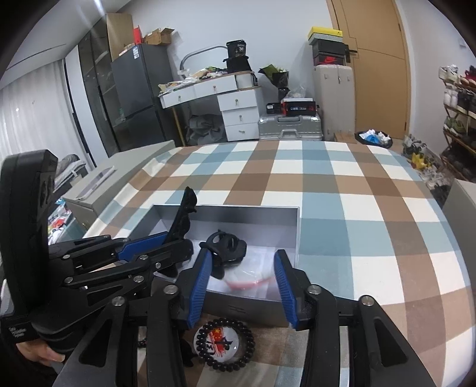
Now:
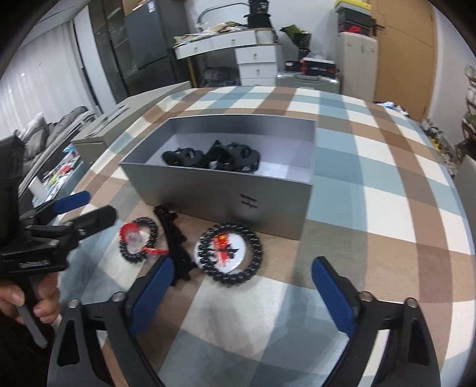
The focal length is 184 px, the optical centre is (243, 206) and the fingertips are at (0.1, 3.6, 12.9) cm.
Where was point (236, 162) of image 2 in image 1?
[224, 257]
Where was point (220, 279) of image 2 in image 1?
[219, 368]
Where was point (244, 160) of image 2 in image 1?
[231, 254]
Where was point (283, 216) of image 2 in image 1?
[270, 315]
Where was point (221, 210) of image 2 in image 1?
[213, 309]
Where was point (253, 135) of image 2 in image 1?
[238, 224]
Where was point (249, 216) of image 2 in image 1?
[239, 315]
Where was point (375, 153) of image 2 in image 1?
[362, 211]
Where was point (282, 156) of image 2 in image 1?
[268, 240]
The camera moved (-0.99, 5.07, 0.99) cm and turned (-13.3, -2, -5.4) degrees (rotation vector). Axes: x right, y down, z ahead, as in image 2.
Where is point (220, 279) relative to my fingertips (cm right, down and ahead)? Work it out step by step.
Same point in image 1: (219, 368)
Lens distortion: too large to triangulate
Depth by eye ≈ 12.7 cm
Right of the camera ≈ -1.7 cm
Down from the camera ≈ 5.4 cm
Offset = (right, down, depth) − fingertips = (-1.7, 5.4, 12.7) − (0.1, 3.6, 12.9) = (-1.8, 1.8, -0.2) cm
Would the fingertips close on that exact spot? maybe
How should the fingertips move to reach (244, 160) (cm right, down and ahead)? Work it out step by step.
Same point in image 1: (231, 254)
Lens distortion: small
Without the rotation = (231, 254) rotated by (13.3, 2, 5.4) degrees = (235, 209)
Disparity in y = 209 − 160 = 49 px
Pixels from centre = 209 − 206 = 3 px
Depth = (focal length × move down − pixels from centre × move ahead) ÷ disparity = (184 × 5.07 − 3 × 0.99) ÷ 49 = (932.88 − 2.97) ÷ 49 = 929.91 ÷ 49 = 19.0 cm
Right of the camera ≈ 0.1 cm
Down from the camera ≈ -4.9 cm
Offset = (right, down, depth) − fingertips = (0.1, -4.9, 19.0) − (0.1, 3.6, 12.9) = (0.0, -8.5, 6.1) cm
Would the fingertips close on that exact spot? no
